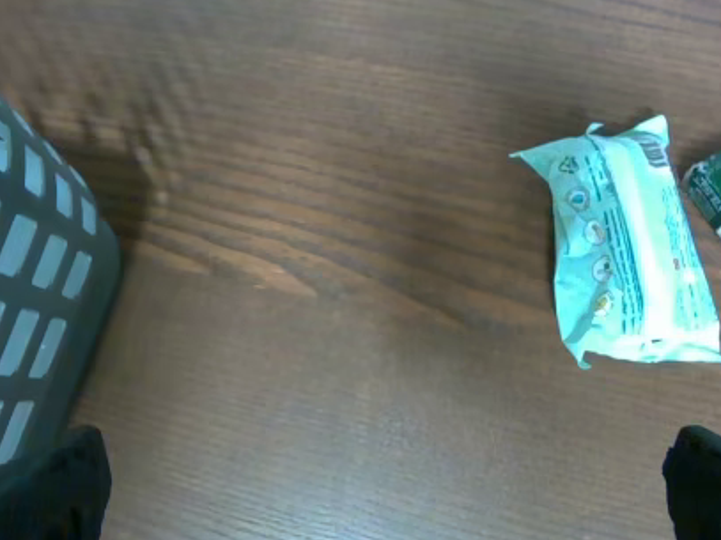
- How much does the wrist need to advance for the fingertips to be even with the pale green packet at [636, 316]?
A) 7.4 centimeters B) 14.1 centimeters
- B
- Give the horizontal offset in the image from the fingertips to the pale green packet at [636, 316].
A) left 10.9 centimeters B) right 10.9 centimeters
- B
